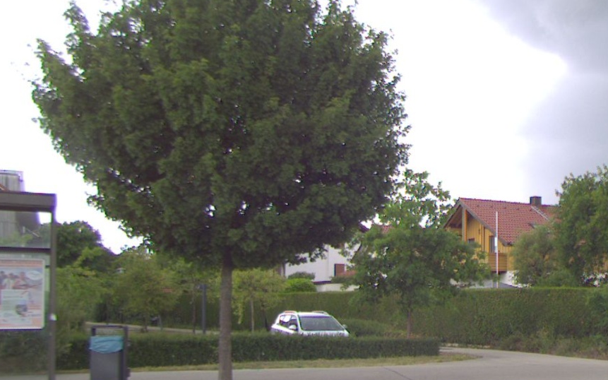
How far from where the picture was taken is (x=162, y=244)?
11.0 m

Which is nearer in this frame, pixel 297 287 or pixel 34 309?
pixel 34 309

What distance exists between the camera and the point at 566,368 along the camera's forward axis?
42.9 feet

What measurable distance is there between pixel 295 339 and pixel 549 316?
959cm

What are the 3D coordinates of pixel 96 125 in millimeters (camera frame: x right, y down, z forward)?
(-2552, -747, 9685)

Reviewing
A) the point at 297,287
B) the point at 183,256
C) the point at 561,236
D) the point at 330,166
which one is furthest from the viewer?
the point at 297,287

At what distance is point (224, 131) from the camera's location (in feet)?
32.8

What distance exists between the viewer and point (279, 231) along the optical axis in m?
9.70

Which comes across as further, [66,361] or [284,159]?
[66,361]

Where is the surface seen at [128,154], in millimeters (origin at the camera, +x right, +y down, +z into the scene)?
(-2265, -415, 10059)

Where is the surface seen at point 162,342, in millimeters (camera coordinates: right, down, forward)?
(-3275, 3439, 16956)

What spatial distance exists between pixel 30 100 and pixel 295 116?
147 inches

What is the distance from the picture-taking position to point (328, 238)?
441 inches

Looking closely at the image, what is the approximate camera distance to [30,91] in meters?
10.8

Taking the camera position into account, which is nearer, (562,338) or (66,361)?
(66,361)

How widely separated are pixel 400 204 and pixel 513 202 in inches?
960

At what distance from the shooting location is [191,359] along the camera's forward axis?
15.5m

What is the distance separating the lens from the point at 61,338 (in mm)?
14814

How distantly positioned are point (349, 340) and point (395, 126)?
9.91 meters

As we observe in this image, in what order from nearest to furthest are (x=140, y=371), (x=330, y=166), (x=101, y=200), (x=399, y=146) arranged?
1. (x=330, y=166)
2. (x=399, y=146)
3. (x=101, y=200)
4. (x=140, y=371)

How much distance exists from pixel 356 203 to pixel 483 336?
57.9ft

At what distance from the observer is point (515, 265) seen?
31518 millimetres

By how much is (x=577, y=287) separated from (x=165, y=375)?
1414cm
